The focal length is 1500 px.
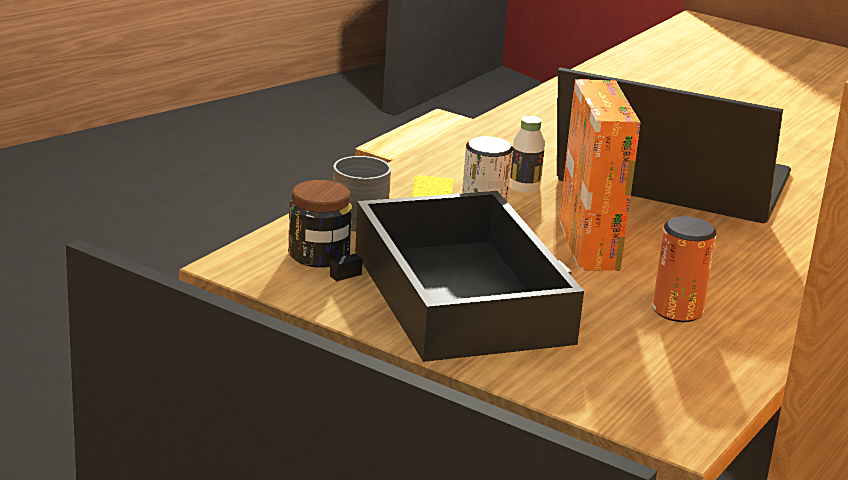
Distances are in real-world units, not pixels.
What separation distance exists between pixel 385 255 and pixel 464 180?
0.25 m

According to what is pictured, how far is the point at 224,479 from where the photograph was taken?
1761mm

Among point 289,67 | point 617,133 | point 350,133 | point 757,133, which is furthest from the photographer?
point 289,67

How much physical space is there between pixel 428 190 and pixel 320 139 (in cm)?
256.9

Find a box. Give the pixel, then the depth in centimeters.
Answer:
[598, 174], 197.0 centimeters

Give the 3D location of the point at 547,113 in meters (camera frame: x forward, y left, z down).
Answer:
(2.563, -0.211, -0.216)

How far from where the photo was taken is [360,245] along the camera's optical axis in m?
2.01

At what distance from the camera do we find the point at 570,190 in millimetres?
2094

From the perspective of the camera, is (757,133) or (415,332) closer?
(415,332)

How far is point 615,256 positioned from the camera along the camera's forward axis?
2.03 metres

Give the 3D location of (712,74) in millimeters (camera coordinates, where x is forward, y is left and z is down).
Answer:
(2803, -539, -309)

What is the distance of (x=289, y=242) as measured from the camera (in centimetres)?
199.7

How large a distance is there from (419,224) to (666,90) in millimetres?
404

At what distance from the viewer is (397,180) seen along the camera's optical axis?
2265mm

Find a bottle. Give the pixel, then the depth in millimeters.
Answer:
[527, 156], 2230 millimeters

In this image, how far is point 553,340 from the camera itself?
1832 mm

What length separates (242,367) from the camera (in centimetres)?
167.9

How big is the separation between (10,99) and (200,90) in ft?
2.23
